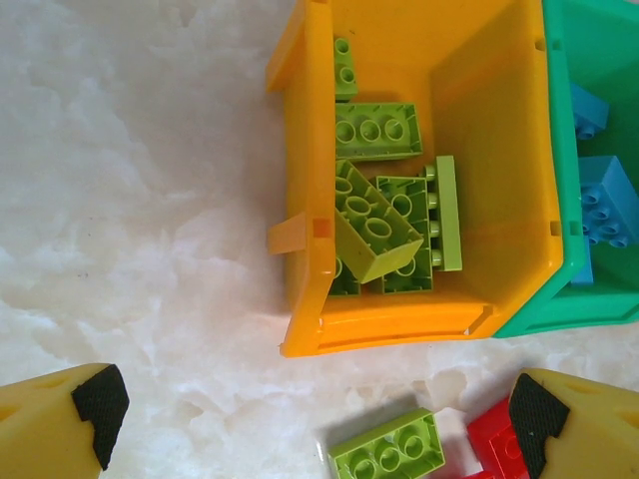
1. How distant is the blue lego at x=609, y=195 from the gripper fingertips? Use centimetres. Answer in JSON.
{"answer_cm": 21.2}
